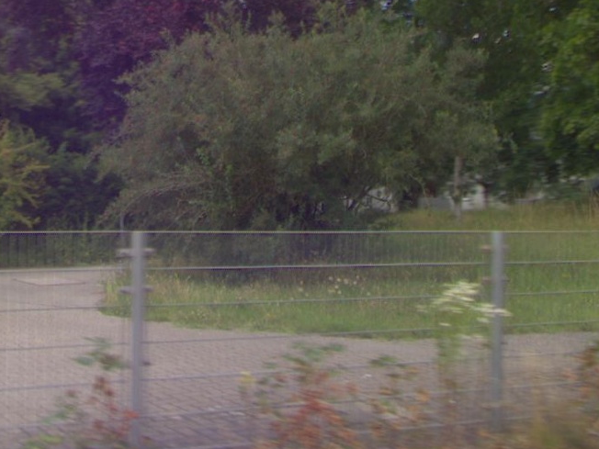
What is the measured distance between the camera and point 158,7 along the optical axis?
1842cm

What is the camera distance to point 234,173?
1343cm

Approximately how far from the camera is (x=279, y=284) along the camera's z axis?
1299cm

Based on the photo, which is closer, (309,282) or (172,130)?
(309,282)

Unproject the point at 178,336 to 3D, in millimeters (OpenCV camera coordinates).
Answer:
(-1279, 1142, 9531)

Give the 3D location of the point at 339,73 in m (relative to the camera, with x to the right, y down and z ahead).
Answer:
(0.52, -2.04, 13.04)

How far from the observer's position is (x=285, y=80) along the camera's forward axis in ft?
42.0

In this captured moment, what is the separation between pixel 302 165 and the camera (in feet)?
40.5

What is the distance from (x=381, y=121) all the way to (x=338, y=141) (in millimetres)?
1356

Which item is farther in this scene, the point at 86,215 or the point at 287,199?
the point at 86,215

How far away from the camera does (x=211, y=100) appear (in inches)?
528

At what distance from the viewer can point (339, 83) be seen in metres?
13.1

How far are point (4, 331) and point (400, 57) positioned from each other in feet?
22.6

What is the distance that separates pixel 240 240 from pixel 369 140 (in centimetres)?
237

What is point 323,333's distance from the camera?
10.2 metres

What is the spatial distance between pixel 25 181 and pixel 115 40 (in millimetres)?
3693

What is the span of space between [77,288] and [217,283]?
215 cm

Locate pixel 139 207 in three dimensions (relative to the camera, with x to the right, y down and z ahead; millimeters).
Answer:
(-2391, -232, 13342)

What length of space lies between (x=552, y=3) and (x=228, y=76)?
626 inches

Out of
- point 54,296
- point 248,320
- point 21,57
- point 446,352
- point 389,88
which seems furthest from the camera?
point 21,57

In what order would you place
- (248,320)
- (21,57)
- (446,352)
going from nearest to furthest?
(446,352) → (248,320) → (21,57)

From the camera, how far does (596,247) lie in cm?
1434

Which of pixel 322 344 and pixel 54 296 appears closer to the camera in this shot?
pixel 322 344
